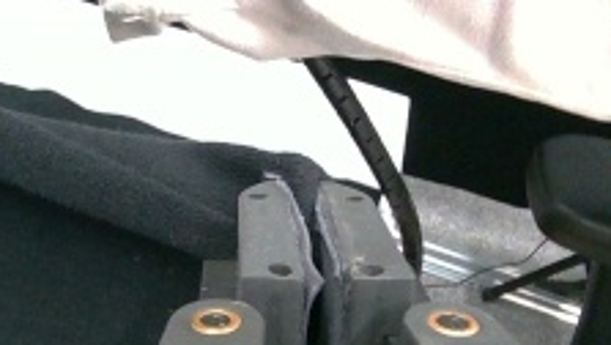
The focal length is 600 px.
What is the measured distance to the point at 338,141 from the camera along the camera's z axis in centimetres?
33.4

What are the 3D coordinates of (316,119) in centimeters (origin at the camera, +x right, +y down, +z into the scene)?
(0.5, -3.0, 34.4)

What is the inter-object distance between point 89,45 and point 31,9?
0.047 m

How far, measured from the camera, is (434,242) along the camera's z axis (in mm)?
1283

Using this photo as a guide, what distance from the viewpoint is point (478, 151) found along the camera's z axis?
1187 mm

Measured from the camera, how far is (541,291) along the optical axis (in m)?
1.261

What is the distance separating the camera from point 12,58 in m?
0.311

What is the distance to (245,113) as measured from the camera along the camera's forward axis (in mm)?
331

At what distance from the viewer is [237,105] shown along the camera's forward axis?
0.335 meters

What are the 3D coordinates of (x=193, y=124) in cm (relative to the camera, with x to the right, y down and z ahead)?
(-5.9, -2.4, 31.0)

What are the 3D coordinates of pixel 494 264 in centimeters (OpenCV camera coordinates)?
(39.9, 19.7, 128.2)

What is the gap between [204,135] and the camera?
1.002ft

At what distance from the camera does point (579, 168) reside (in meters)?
0.313
